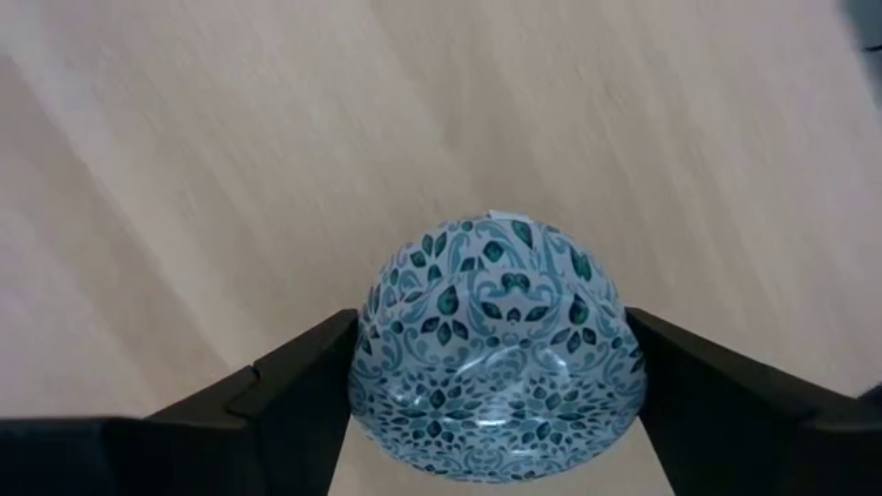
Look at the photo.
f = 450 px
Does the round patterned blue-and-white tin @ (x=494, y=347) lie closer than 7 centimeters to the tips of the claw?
yes
